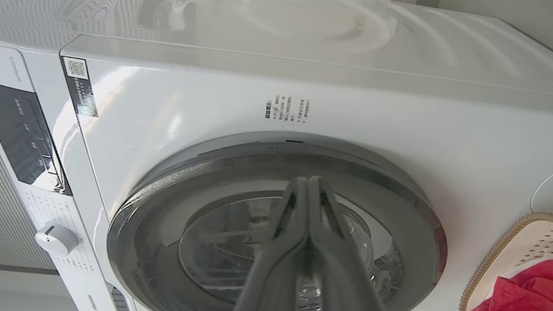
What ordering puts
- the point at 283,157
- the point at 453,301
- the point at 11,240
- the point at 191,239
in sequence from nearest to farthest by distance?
the point at 283,157
the point at 191,239
the point at 453,301
the point at 11,240

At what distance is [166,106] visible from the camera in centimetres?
37.3

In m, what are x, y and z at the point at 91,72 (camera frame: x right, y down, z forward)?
(-0.196, -0.088, 0.358)

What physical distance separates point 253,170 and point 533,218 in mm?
354

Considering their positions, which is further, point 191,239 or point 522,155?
point 191,239

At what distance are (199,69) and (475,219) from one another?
1.377ft

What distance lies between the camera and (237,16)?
0.48 meters

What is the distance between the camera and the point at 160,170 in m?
0.40

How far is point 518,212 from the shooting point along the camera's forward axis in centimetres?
45.1

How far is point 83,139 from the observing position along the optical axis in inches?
16.19

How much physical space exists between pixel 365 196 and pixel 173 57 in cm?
27.0

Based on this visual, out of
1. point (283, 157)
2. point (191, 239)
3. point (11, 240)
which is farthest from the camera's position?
point (11, 240)

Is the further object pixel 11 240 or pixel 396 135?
pixel 11 240

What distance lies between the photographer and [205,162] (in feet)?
1.21

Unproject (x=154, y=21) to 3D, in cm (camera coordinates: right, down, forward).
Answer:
(-16.0, -17.6, 43.5)

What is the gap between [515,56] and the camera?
1.570ft

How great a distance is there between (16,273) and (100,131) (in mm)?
2107

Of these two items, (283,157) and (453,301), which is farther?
(453,301)

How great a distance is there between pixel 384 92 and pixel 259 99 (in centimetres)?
13.5

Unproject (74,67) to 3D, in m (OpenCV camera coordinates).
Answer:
(-0.213, -0.093, 0.355)

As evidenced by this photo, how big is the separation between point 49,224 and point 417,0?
100.5cm

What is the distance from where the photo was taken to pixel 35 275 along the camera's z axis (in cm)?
195.5

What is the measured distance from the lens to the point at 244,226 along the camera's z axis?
508mm
